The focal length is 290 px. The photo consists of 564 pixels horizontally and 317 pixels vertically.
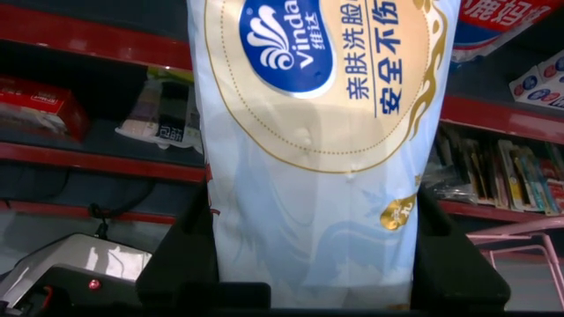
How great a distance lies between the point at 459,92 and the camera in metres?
0.422

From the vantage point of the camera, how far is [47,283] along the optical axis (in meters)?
0.778

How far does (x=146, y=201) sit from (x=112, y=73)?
0.474m

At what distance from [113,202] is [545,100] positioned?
45.52 inches

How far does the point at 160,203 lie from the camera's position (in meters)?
1.043

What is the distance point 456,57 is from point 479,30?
43 millimetres

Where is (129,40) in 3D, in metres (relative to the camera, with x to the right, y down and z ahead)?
(-0.182, -0.145, 0.344)

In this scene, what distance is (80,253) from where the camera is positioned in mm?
832

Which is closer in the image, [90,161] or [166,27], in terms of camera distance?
[166,27]

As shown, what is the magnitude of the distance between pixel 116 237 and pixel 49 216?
22.7 cm

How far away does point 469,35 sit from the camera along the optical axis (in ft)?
1.255

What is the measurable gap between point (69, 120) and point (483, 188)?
1116mm

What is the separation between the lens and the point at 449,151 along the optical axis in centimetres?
86.3

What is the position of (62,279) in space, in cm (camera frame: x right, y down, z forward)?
(-60.1, 32.6, 79.1)

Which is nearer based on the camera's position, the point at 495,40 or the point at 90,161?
the point at 495,40

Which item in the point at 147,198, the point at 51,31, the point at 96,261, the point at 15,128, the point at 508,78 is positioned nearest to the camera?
the point at 51,31

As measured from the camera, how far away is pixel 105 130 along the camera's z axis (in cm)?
70.7

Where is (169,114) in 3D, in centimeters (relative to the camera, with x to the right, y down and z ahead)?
(-27.0, -11.2, 70.2)

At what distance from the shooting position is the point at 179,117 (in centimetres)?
70.7

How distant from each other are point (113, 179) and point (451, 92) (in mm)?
1042

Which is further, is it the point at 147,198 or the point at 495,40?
the point at 147,198

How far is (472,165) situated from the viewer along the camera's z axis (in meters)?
0.892

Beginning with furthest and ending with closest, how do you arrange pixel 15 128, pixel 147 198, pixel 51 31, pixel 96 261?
1. pixel 147 198
2. pixel 96 261
3. pixel 15 128
4. pixel 51 31
